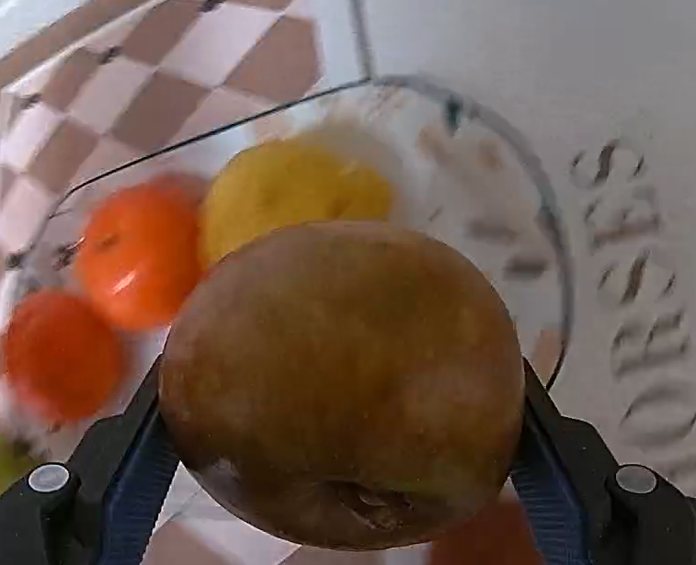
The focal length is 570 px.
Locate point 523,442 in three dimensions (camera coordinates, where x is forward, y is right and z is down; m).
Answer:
(0.092, 0.030, 0.028)

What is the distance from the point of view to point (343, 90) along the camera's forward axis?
0.686 ft

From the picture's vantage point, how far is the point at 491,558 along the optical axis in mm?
148

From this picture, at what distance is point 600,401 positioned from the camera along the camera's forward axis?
0.599 feet

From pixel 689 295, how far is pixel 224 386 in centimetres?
16.4

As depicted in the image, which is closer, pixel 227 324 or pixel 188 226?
pixel 227 324

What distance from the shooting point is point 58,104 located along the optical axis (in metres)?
0.328

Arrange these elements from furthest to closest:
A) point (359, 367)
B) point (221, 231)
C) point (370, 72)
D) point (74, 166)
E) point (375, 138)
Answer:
point (74, 166), point (370, 72), point (375, 138), point (221, 231), point (359, 367)

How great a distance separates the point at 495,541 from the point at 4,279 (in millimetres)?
325

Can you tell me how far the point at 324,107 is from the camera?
0.214m

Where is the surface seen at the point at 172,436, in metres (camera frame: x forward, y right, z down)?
(0.096, -0.031, 0.028)

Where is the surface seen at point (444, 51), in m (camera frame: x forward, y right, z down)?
(0.225, 0.042, -0.097)

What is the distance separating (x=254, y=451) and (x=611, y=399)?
0.467ft

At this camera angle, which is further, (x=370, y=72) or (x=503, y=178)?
(x=370, y=72)

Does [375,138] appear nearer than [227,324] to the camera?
No

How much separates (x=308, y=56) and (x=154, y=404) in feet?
0.665

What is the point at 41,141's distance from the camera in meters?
0.329

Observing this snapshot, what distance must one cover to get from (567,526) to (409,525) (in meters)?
0.030

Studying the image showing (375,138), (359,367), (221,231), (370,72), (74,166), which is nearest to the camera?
(359,367)

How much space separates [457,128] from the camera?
0.192 meters

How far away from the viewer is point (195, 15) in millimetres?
289

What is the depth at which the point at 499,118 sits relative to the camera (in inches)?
8.33
